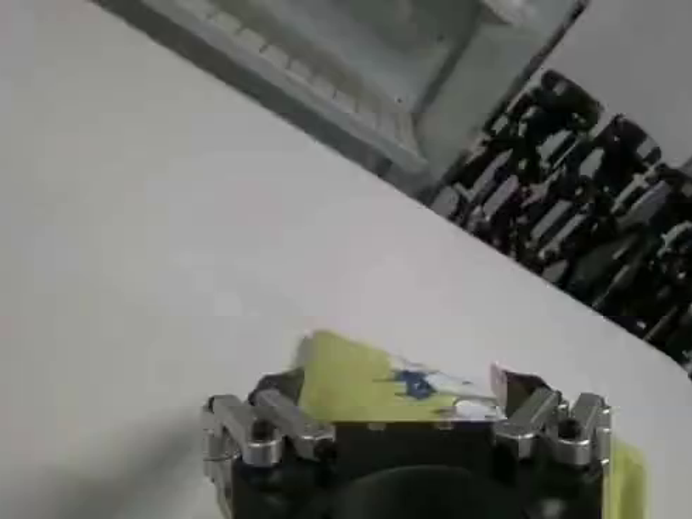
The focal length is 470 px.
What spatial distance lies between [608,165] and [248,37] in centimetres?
99.4

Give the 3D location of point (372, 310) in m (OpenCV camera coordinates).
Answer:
(0.022, 0.042, 0.375)

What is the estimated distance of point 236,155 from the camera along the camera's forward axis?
1.436 ft

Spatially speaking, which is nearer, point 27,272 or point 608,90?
point 27,272

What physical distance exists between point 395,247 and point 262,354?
0.808 feet

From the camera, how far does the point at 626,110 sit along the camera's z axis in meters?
1.591

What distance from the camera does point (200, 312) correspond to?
273mm

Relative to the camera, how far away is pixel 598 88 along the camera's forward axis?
1542mm

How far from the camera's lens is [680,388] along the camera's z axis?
2.323ft

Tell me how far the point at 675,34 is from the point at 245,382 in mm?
1836

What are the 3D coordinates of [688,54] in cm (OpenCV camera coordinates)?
(114.9, -68.8, 149.1)

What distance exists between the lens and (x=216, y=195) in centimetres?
37.0

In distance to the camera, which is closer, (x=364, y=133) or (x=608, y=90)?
(x=364, y=133)

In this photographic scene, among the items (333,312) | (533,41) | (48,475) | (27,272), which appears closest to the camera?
(48,475)

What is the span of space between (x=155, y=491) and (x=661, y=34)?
1873 millimetres

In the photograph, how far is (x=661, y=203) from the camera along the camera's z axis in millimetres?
1344

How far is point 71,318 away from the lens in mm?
226

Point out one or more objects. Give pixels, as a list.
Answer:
- shirt (344, 374)
